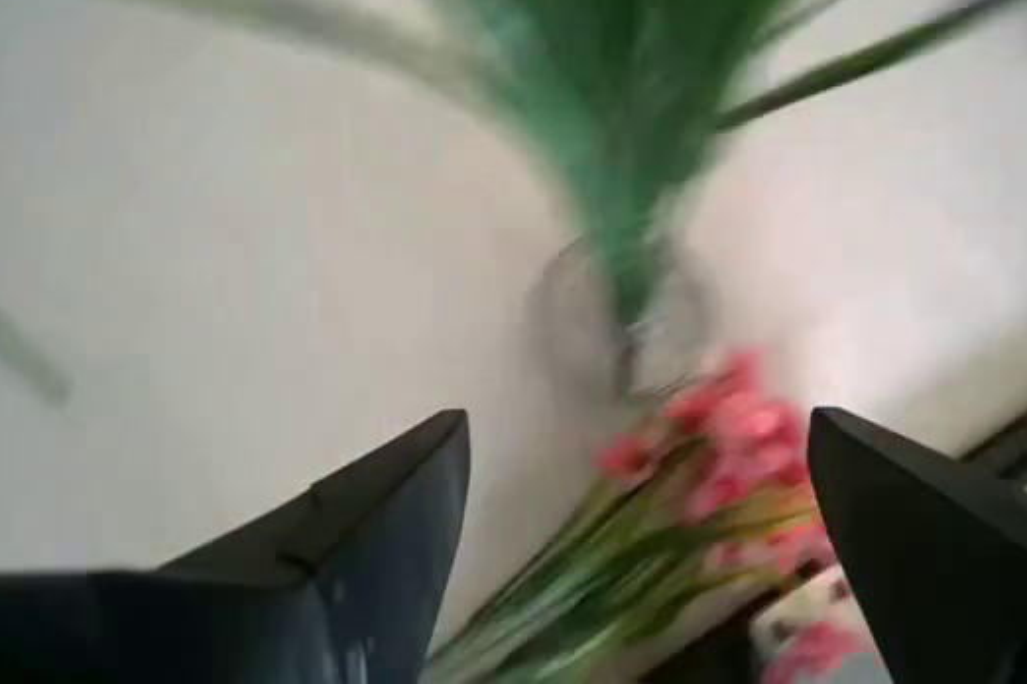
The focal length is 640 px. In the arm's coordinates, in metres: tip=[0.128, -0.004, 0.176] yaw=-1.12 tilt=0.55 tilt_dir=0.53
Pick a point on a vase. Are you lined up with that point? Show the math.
Vase: at (618, 362)
Spot straight below the gripper: (631, 442)
Gap right in the image: about -0.005 m
Gap up in the image: about 0.037 m
Image right, in the arm's axes = (cos(yaw), sin(yaw)) = (cos(-1.12), sin(-1.12)) = (0.436, -0.900)
Image up, in the arm's axes = (-sin(yaw), cos(yaw)) = (0.900, 0.436)
Move = gap right * image right + gap up * image up = -0.005 * (0.436, -0.900) + 0.037 * (0.900, 0.436) = (0.031, 0.021) m
Target = tip + move = (0.128, -0.004) + (0.031, 0.021) = (0.159, 0.017) m
Distance to move = sqrt(0.031^2 + 0.021^2) = 0.037 m
Lined up (within 0.02 m)? 0.037 >= 0.02, so no
